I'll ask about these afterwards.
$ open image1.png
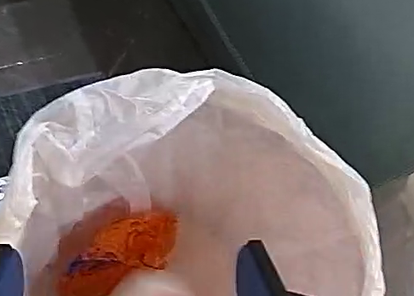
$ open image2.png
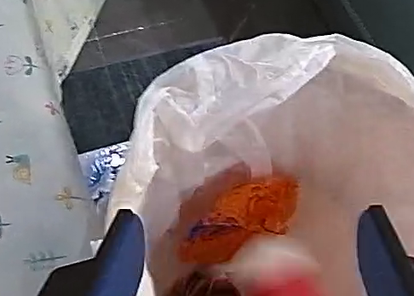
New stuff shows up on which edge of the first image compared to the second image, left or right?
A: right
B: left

A

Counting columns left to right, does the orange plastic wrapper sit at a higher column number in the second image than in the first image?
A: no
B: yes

B

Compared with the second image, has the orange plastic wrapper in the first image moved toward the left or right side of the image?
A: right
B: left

B

